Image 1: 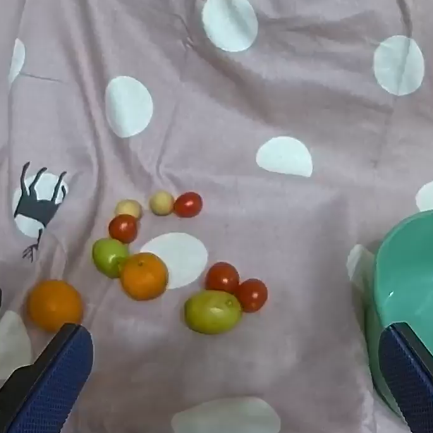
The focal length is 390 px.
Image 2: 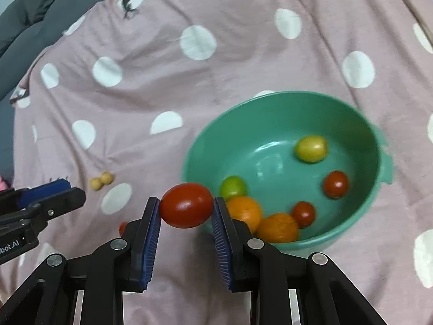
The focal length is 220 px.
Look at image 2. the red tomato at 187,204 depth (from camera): 112 millimetres.
